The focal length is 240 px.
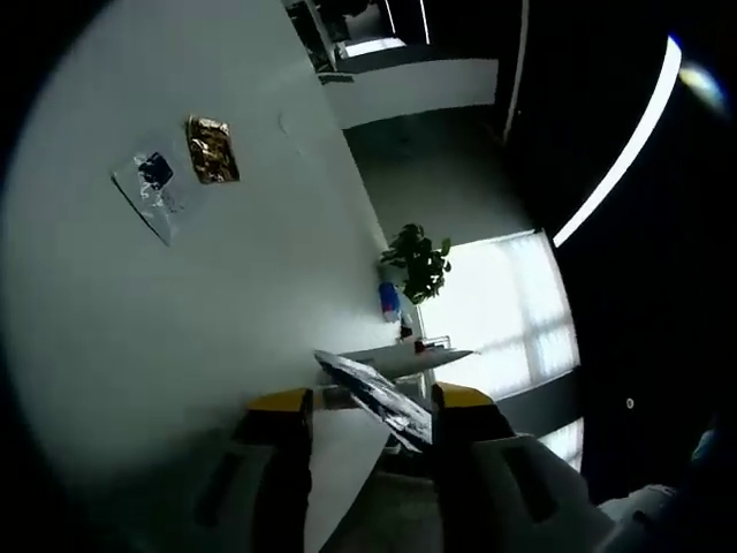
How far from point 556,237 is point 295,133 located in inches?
108.27

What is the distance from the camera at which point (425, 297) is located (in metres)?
1.13

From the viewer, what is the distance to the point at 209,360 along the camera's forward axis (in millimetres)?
127

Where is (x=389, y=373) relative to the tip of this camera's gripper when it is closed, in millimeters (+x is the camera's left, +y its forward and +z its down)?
(-22, 138, 61)

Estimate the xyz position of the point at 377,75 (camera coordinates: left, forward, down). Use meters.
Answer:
(-0.047, 2.027, -2.225)

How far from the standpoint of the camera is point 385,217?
2.90 meters

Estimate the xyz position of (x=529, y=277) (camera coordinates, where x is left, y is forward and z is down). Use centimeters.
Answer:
(-184.0, 244.8, 1.2)

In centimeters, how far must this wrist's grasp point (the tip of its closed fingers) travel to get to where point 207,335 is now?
10.9

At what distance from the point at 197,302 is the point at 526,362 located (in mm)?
2905

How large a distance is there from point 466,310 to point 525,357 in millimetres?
903

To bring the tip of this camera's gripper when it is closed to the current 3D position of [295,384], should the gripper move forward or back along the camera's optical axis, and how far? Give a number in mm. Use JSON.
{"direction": "forward", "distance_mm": 100}

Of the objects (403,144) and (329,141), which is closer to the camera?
(329,141)

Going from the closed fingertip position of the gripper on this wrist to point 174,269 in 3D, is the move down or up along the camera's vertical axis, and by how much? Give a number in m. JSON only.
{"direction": "up", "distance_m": 0.055}

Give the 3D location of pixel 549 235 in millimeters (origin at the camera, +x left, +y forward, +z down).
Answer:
(-2259, 2481, -516)

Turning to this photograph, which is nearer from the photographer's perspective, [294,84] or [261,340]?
[261,340]

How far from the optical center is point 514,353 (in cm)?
225.4

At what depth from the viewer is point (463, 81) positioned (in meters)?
2.10

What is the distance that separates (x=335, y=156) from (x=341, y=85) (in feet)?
7.40

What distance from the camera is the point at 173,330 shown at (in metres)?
0.10

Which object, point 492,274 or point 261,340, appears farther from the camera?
point 492,274

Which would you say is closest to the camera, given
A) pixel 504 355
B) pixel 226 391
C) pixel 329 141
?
pixel 226 391

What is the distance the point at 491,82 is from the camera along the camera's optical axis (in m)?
2.06

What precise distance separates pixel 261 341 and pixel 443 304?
2547mm

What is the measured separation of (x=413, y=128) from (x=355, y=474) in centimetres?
397.0

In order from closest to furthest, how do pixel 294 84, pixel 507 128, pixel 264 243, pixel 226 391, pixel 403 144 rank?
pixel 226 391 → pixel 264 243 → pixel 294 84 → pixel 507 128 → pixel 403 144

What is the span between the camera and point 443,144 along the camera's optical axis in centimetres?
306.5

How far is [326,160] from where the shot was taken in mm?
567
